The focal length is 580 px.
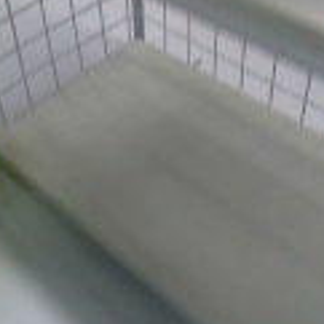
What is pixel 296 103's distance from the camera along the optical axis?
1.383ft

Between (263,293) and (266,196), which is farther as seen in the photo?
(266,196)

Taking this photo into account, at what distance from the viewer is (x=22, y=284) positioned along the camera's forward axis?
33.2 cm

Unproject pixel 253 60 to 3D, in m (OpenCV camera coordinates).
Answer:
(0.071, -0.080, 0.460)

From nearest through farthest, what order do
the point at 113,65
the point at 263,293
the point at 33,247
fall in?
the point at 263,293 → the point at 33,247 → the point at 113,65

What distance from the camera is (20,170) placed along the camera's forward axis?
37.2 centimetres

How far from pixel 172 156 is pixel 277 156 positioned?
0.065 m

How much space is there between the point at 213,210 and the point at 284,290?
0.204 feet

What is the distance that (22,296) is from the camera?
328 millimetres

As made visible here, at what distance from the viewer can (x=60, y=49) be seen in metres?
0.482

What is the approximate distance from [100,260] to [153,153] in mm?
78

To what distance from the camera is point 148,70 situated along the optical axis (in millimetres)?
436

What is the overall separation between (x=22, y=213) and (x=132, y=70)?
140 millimetres

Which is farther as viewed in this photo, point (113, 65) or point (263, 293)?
point (113, 65)

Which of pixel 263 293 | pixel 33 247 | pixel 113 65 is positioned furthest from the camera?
pixel 113 65

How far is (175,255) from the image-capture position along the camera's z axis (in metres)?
0.325

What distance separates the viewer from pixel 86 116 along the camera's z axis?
1.327ft

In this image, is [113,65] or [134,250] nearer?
[134,250]

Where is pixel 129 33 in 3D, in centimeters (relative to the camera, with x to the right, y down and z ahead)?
(-2.7, -10.7, 47.9)

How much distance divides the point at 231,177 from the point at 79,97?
0.129m

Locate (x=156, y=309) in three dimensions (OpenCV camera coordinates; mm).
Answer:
(-4, 79, 321)

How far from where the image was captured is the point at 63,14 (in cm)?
51.7

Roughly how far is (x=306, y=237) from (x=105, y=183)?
0.121 meters
